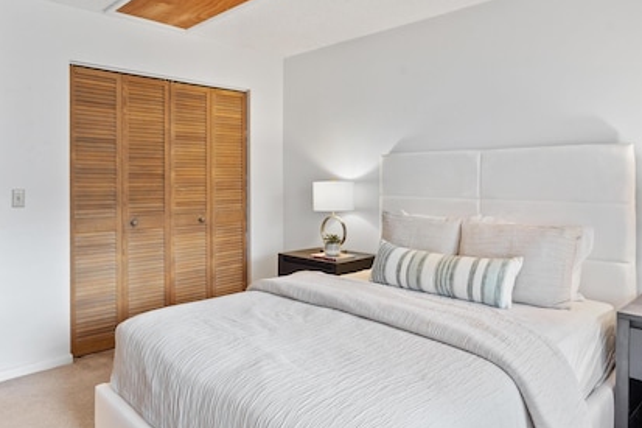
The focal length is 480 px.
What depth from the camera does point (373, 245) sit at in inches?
151

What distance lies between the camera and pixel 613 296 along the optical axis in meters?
2.54

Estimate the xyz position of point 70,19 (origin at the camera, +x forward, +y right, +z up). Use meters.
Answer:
(3.15, -1.67, 1.30)

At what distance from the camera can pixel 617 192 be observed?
248 cm

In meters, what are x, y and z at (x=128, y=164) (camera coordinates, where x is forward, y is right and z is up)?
(3.54, -1.43, 0.37)

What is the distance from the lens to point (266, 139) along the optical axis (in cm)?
441

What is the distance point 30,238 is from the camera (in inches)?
121

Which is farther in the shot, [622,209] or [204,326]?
[622,209]

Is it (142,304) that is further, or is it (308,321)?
(142,304)

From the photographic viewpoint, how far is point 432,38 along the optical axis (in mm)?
3333

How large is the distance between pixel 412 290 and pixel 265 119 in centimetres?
240

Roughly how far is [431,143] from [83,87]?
8.07 ft

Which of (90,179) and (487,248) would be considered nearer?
(487,248)

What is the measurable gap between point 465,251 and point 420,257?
0.84 ft

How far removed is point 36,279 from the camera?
3.12 metres

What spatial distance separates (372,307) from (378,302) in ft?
0.15

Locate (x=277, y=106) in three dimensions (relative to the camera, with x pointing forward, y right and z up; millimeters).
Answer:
(4479, -411, 1012)

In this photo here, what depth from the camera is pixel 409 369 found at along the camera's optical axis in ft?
5.08

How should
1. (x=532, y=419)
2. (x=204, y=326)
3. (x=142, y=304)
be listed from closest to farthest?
(x=532, y=419) → (x=204, y=326) → (x=142, y=304)

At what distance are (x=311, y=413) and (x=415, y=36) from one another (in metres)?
2.88

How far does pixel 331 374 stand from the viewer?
152 cm

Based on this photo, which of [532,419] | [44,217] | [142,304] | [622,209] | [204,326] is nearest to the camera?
[532,419]

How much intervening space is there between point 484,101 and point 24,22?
297 cm
